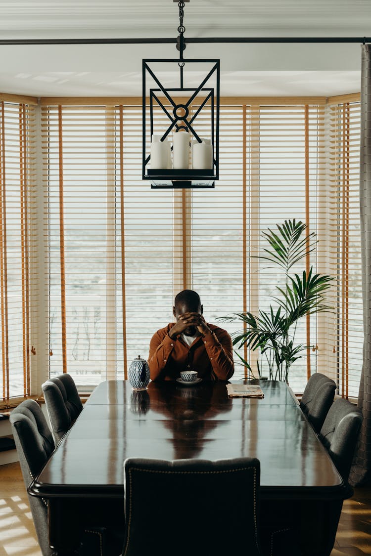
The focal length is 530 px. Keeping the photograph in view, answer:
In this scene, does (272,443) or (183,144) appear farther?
(183,144)

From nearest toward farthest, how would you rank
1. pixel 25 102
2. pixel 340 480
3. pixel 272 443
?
pixel 340 480, pixel 272 443, pixel 25 102

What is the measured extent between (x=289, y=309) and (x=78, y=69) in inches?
96.9

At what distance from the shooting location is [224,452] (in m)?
2.05

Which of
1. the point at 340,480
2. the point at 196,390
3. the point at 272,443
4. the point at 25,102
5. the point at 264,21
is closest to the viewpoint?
the point at 340,480

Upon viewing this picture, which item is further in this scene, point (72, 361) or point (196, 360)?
point (72, 361)

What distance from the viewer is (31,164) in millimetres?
4383

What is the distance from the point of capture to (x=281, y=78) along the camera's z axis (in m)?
3.95

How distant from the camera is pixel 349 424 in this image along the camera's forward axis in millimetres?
2150

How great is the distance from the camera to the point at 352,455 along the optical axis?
2.20 meters

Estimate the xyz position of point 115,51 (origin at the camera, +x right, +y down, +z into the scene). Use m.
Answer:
(-0.50, -1.63, 3.79)

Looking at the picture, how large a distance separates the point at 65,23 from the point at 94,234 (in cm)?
161

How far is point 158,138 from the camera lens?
8.75 feet

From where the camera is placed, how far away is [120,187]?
14.5 ft

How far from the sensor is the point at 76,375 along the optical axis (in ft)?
14.7

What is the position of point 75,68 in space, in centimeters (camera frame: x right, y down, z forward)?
(-80, -152, 380)

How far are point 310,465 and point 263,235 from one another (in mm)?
2604

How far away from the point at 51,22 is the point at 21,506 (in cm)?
323

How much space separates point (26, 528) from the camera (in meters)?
3.03

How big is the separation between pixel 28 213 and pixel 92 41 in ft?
4.81

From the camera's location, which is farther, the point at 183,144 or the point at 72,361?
the point at 72,361

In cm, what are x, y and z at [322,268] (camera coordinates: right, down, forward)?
(115, -8, 441)

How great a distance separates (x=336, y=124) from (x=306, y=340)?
5.87 ft
